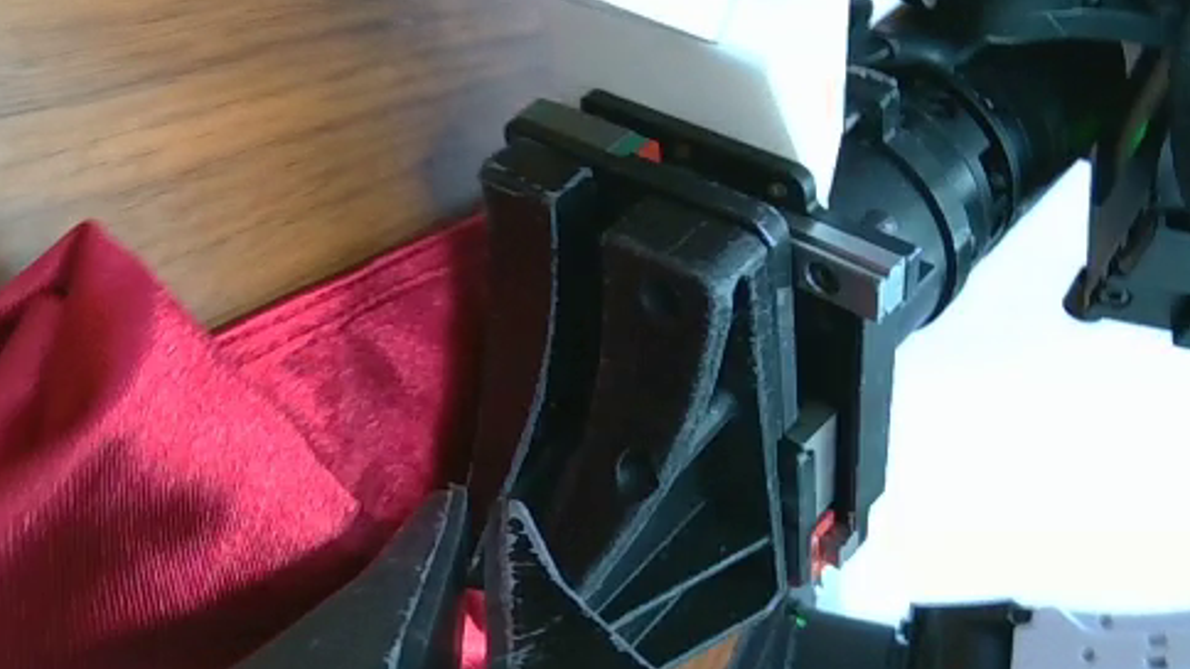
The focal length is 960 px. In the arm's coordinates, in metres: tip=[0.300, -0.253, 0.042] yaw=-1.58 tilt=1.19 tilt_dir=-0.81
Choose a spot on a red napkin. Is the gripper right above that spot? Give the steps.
Red napkin: pixel (114, 495)
Going straight down, the gripper lands at: (299, 489)
Error right in the image: about -0.049 m
Error up in the image: about 0.013 m
Image right, in the arm's axes = (cos(yaw), sin(yaw)) = (cos(-1.58), sin(-1.58)) = (-0.009, -1.000)
Image up, in the arm's axes = (-sin(yaw), cos(yaw)) = (1.000, -0.009)
Move = error right * image right + error up * image up = -0.049 * (-0.009, -1.000) + 0.013 * (1.000, -0.009) = (0.013, 0.049) m
Goal = tip + move = (0.300, -0.253) + (0.013, 0.049) = (0.313, -0.204) m
Length of the move = sqrt(0.013^2 + 0.049^2) = 0.051 m
Lined up (within 0.02 m)? 0.051 >= 0.02, so no
